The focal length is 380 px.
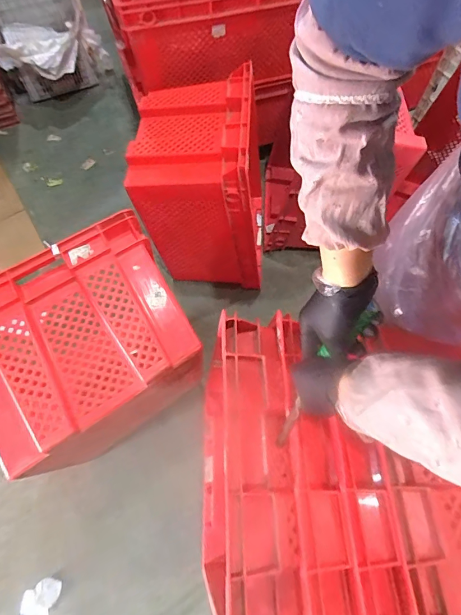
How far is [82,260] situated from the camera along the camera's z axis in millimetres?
741

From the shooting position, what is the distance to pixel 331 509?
0.579 metres

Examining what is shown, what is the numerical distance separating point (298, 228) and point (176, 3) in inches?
31.00

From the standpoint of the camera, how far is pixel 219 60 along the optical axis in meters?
1.071

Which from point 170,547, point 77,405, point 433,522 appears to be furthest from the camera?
point 170,547

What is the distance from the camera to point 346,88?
11.09 inches

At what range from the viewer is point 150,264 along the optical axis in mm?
792

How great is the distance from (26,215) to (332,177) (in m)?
1.549

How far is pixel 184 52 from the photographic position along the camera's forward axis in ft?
3.343

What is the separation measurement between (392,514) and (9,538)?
1010 millimetres

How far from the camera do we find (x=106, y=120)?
1875mm

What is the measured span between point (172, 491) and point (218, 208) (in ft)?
2.672

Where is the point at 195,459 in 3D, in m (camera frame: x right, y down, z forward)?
(-0.104, 0.426, 1.246)

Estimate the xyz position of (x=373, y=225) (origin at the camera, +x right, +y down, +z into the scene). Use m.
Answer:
(0.135, -0.081, 0.351)

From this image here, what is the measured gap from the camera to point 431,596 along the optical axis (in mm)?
572

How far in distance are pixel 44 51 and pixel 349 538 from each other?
1.986 meters

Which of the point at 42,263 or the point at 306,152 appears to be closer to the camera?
the point at 306,152

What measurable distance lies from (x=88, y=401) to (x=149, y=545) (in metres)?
0.628

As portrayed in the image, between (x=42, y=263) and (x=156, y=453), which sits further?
(x=156, y=453)

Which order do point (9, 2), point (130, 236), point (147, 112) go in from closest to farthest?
1. point (130, 236)
2. point (147, 112)
3. point (9, 2)

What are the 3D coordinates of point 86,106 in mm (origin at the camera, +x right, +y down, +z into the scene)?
(-781, -1097, 1883)

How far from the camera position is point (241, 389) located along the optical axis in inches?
24.10

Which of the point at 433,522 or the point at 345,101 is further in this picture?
the point at 433,522
